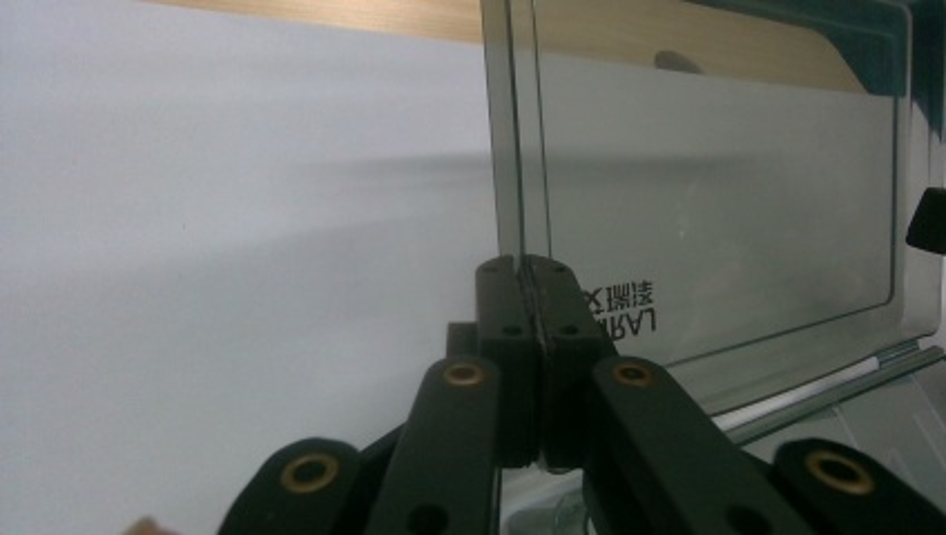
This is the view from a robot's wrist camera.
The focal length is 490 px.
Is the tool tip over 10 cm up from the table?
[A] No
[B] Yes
[A] No
